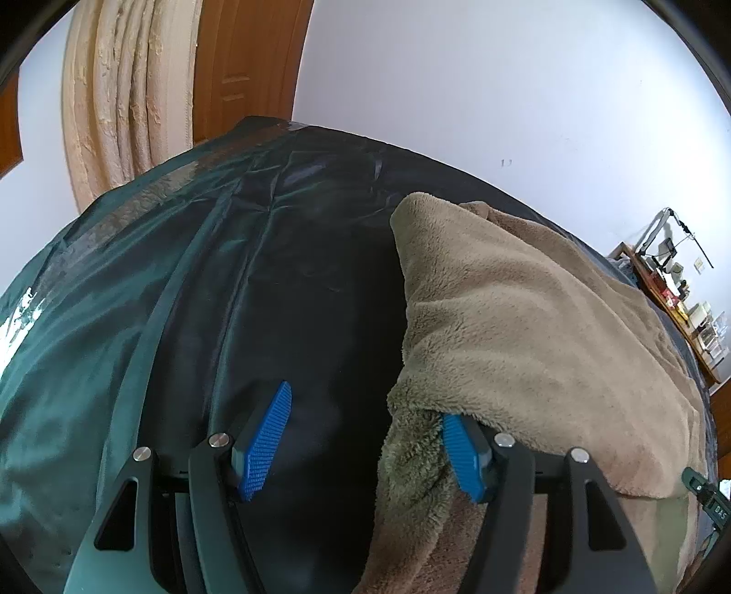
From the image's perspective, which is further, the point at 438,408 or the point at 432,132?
the point at 432,132

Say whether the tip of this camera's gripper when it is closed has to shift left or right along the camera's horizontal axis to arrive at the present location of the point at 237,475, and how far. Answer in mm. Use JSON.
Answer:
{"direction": "left", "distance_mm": 34}

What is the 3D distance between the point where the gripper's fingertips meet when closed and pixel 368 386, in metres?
0.01

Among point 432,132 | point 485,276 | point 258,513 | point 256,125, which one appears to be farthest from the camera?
point 432,132

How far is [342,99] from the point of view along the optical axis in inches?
46.88

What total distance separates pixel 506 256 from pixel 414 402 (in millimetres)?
98

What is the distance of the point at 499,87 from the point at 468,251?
1.40 m

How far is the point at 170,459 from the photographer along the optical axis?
0.207 feet

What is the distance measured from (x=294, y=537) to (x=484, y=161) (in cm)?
155.9

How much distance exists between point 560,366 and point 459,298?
5.7cm

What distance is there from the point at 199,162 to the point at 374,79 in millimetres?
1292

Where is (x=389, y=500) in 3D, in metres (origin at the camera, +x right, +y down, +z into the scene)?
(0.011, 0.076, 0.091)

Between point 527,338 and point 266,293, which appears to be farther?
point 266,293

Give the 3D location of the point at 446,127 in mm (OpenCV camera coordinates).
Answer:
(425, -908, 1150)

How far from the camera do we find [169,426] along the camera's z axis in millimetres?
100

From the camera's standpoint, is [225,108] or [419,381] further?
[225,108]

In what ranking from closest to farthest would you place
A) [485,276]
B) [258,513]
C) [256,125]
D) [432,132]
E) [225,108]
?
1. [258,513]
2. [485,276]
3. [256,125]
4. [225,108]
5. [432,132]

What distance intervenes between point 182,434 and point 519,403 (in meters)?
0.14

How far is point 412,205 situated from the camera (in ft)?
0.52

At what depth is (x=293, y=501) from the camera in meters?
0.10

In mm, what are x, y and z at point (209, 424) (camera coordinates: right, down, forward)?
(-71, 54, 108)

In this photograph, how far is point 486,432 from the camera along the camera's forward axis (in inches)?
3.02

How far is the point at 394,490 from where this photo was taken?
92mm

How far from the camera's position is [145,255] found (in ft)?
0.53

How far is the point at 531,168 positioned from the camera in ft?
3.69

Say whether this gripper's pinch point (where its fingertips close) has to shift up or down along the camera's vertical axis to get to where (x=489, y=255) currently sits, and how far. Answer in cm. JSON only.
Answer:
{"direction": "up", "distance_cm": 6.2}

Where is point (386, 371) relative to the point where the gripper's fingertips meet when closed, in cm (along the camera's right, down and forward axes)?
(1.4, 0.0, 1.9)
